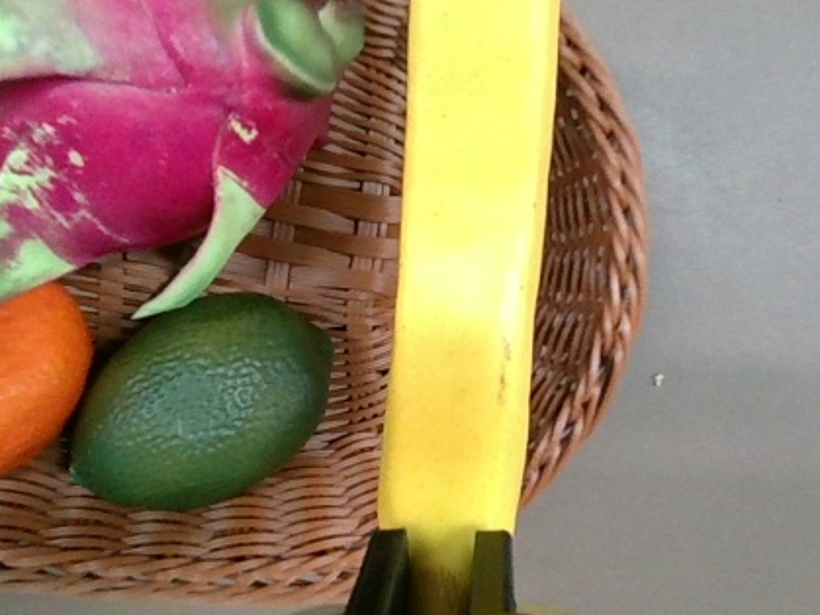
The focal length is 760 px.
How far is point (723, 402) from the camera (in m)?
0.36
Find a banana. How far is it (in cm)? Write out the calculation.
Location: (482, 36)
Edge pixels: (401, 265), (539, 273)
Size in pixels = √((539 - 401)² + (273 - 265)²) = 138 px
Real size ≈ 2.7 cm
Distance from the camera = focal length × real size / size in pixels = 760 × 2.7 / 138 = 14.9 cm
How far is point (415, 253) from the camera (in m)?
0.14
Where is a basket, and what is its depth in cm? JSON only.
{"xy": [282, 545], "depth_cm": 25.7}
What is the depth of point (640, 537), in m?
0.36
